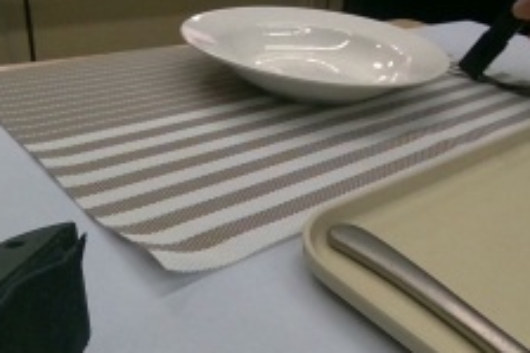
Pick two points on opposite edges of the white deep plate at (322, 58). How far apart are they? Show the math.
Actual size ≈ 18.8 cm
Edges: (189, 42), (445, 70)
Apparent size = √((445 - 189)² + (70 - 42)²) = 258 px
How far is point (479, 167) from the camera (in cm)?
31.8
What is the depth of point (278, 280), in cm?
21.5
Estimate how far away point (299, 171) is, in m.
0.297
